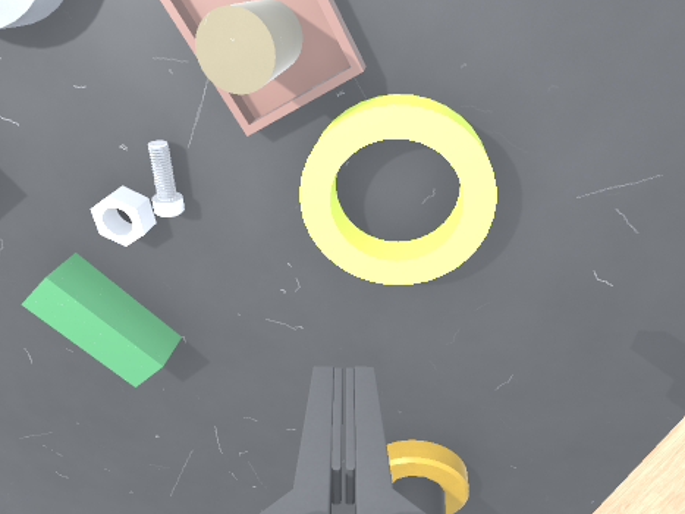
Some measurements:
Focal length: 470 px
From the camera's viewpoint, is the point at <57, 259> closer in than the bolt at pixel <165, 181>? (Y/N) N
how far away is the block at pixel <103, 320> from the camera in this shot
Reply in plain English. Close to 335 mm.
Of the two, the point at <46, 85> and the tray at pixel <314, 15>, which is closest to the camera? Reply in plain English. the tray at pixel <314, 15>
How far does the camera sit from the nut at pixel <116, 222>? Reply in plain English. The nut at pixel <116, 222> sits about 322 mm away.
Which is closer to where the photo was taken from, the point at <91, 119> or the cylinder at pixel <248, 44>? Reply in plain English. I'd say the cylinder at pixel <248, 44>.
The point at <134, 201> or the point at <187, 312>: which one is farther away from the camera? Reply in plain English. Farther: the point at <187, 312>
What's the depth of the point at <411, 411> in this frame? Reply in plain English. About 388 mm from the camera.
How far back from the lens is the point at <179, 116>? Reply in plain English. The depth is 284 mm.
